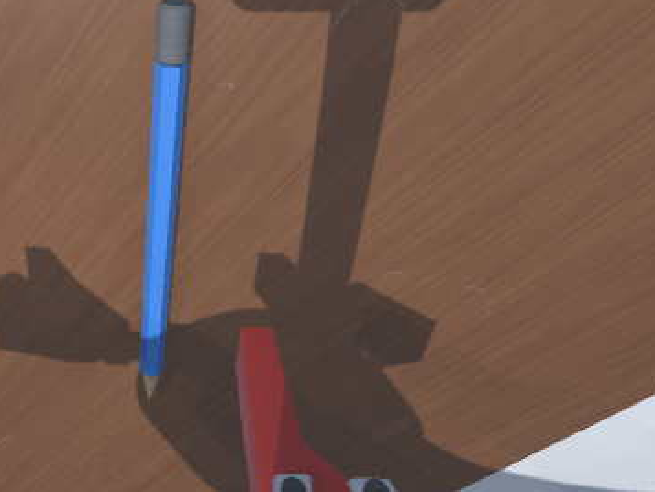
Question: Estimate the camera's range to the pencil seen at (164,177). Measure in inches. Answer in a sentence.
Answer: The pencil seen at (164,177) appears at a camera distance of 6.1in.

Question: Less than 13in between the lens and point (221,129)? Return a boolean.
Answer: True

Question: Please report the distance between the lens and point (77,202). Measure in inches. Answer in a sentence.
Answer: The image puts point (77,202) at a depth of 6.4in.

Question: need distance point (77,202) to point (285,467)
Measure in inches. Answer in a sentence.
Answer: The distance of point (77,202) from point (285,467) is about 3.5in.

